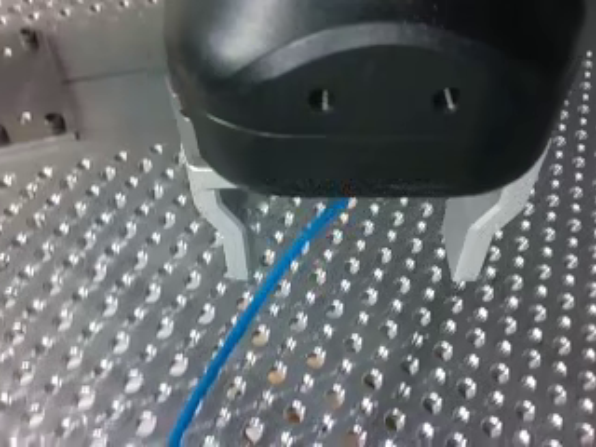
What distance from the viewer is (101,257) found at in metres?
0.282

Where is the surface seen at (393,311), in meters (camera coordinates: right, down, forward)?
(0.049, 0.045, 0.285)

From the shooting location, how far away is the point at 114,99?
0.348 metres

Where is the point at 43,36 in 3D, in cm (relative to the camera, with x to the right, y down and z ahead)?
(-16.1, -11.9, 36.8)

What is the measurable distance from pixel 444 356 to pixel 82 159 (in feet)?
0.720

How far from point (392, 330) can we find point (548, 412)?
8.1 centimetres

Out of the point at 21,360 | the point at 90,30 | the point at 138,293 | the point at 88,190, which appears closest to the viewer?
the point at 21,360

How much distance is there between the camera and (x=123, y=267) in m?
0.279

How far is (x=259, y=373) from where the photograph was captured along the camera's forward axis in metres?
0.255

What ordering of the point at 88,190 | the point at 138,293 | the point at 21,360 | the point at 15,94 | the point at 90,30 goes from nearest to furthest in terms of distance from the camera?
the point at 21,360
the point at 138,293
the point at 88,190
the point at 15,94
the point at 90,30

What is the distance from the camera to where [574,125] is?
388 millimetres

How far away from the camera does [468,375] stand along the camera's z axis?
0.878 feet

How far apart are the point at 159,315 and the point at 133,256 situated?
1.45 inches

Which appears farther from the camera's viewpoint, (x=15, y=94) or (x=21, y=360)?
(x=15, y=94)

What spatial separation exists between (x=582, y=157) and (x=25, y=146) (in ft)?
1.112

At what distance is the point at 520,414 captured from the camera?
259 millimetres

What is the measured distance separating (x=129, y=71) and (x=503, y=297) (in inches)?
10.36

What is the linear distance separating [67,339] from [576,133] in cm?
33.9

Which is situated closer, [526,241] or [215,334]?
[215,334]

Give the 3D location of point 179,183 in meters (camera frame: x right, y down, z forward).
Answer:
(-0.065, -0.022, 0.316)

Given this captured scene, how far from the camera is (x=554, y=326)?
28.9 cm

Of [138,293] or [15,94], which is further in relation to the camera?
[15,94]

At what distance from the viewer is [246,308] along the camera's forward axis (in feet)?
0.880
